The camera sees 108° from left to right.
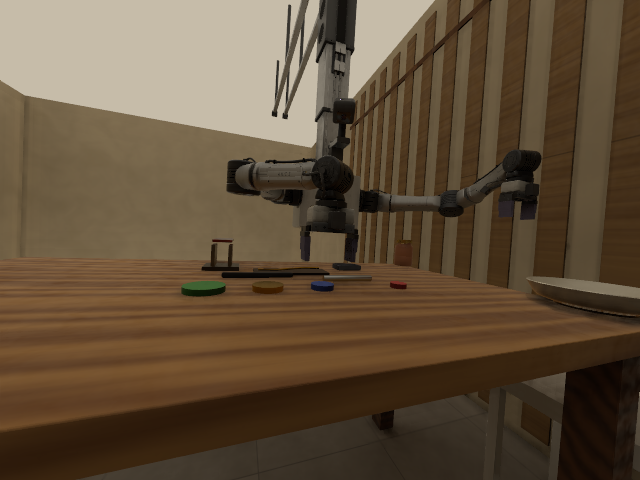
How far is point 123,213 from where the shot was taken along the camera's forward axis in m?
3.742

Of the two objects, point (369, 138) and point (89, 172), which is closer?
point (369, 138)

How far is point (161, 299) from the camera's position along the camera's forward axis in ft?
1.248

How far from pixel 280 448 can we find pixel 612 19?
6.695 ft

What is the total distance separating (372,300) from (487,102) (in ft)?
4.746

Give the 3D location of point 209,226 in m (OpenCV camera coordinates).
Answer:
(-1.978, -0.242, 4.149)

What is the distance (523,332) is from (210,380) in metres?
0.403

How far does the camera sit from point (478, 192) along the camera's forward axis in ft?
2.981

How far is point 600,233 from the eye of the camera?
84.5cm

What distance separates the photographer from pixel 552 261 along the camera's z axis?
963 millimetres

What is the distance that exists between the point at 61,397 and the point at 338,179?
43.7 centimetres

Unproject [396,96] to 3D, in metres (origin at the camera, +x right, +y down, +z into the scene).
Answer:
(0.673, -1.262, 2.039)

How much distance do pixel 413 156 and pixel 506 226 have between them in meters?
0.910

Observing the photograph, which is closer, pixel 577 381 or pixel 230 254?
pixel 577 381

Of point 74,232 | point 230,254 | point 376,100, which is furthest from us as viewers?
point 74,232

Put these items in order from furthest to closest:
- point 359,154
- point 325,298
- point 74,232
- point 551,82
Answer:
point 74,232 → point 359,154 → point 551,82 → point 325,298

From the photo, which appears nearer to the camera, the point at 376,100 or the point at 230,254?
the point at 230,254

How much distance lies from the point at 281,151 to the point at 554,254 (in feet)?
14.155

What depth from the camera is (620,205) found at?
2.614 feet

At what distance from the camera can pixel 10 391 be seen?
0.162 m

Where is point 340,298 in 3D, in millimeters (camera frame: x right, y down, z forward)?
(40, 114, 450)

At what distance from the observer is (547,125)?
1002 millimetres

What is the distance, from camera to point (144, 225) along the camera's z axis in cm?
383.9
